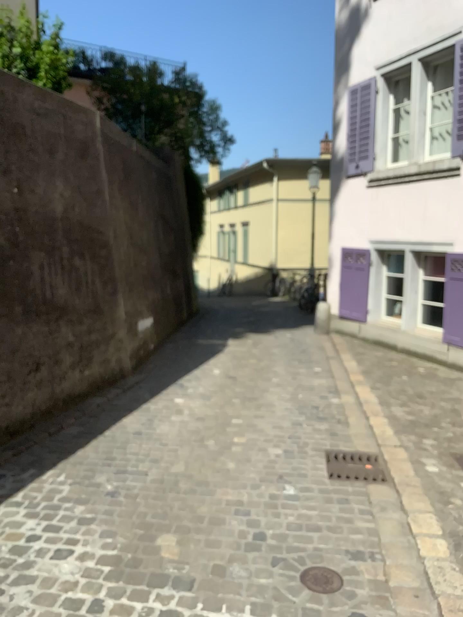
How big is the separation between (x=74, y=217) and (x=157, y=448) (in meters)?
2.31

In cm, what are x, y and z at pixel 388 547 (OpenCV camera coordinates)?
(74, 115, 250)

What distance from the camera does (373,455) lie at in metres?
3.62

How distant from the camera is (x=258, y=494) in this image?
3018mm

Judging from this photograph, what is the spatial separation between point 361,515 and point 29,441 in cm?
233

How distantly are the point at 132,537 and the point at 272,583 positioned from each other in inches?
28.3

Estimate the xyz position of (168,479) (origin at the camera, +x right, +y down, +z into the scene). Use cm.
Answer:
(-38, 105, 317)

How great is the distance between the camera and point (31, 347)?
4.03 m

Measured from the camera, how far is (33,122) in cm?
431

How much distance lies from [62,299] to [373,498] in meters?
2.97

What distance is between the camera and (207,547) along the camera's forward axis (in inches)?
96.6

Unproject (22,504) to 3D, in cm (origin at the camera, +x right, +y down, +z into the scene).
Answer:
(-114, 107, 284)

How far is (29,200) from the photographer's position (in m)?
4.16

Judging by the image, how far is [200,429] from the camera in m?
4.11

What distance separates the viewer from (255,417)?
14.7 feet

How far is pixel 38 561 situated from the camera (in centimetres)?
232

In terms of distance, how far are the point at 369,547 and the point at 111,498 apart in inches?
54.5
